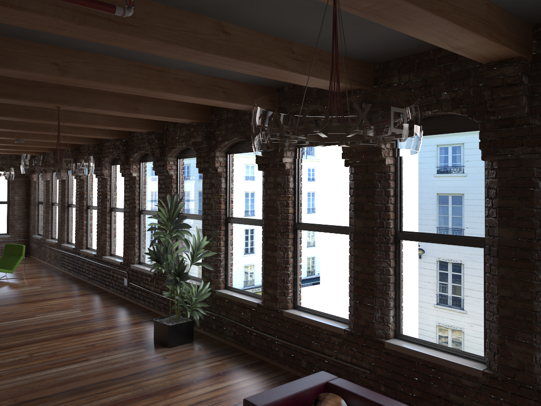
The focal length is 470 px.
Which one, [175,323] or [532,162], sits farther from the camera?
[175,323]

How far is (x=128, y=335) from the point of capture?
686cm

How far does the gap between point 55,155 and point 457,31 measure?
170 inches

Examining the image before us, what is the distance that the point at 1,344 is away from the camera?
21.1 feet

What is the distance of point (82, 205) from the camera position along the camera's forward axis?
11327mm

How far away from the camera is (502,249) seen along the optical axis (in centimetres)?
370

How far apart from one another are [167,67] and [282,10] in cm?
191

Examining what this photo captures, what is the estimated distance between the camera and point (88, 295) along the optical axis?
9451mm

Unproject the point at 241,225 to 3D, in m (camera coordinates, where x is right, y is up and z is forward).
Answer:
(-0.41, -0.63, 6.61)

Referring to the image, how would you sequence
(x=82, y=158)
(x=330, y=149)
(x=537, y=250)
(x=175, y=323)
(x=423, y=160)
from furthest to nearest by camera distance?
(x=175, y=323), (x=82, y=158), (x=423, y=160), (x=537, y=250), (x=330, y=149)

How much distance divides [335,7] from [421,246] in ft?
9.33

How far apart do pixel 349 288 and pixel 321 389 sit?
139 cm

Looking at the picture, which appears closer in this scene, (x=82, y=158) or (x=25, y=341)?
(x=82, y=158)

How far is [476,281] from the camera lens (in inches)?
158

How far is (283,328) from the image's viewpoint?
222 inches

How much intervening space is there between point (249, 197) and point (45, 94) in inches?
112

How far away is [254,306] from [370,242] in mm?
2083

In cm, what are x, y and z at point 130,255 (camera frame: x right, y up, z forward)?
(-271, -144, 909)

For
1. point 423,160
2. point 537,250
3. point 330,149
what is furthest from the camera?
point 423,160

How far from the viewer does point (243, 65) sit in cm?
370

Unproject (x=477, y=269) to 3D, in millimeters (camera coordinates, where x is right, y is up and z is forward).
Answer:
(1779, -755, 4016)

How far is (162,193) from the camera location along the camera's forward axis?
8060 mm
